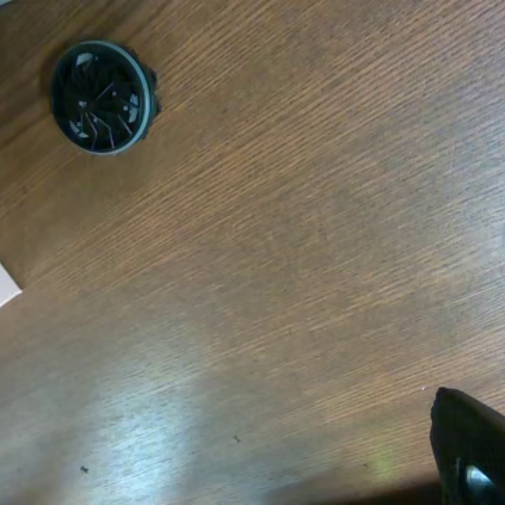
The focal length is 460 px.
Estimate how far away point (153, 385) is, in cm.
30.5
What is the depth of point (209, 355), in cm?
28.4
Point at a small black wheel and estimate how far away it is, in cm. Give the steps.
Location: (105, 107)
Endpoints: (105, 41), (105, 153)
Apparent size = 153 − 41 = 112 px
Real size ≈ 5.2 cm
Depth = focal length × real size ÷ apparent size = 460 × 5.2 ÷ 112 = 21.4 cm
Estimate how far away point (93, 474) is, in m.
0.35
